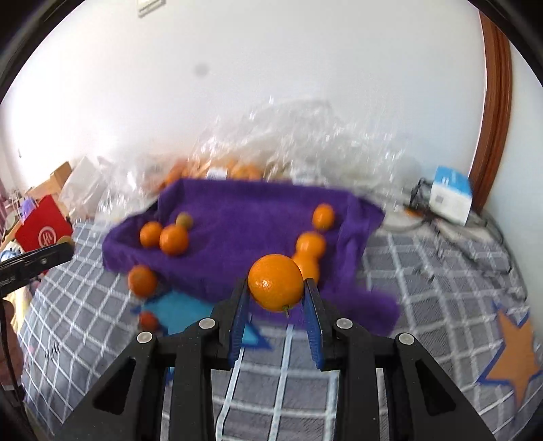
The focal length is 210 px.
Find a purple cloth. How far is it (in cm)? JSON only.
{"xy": [244, 222], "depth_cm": 31.4}
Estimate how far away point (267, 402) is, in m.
0.130
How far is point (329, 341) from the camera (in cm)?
7.0
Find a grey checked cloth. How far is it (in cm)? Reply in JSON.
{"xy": [432, 270], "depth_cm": 21.0}
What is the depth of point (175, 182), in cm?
37.7
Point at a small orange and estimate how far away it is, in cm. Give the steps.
Position in the image: (323, 215)
Edge pixels: (312, 217), (334, 217)
Span in the image = 334 - 312 = 22 px
Physical span ≈ 3.0 cm
Distance = focal length · physical span / span in the image = 210 · 3.0 / 22 = 28.6 cm
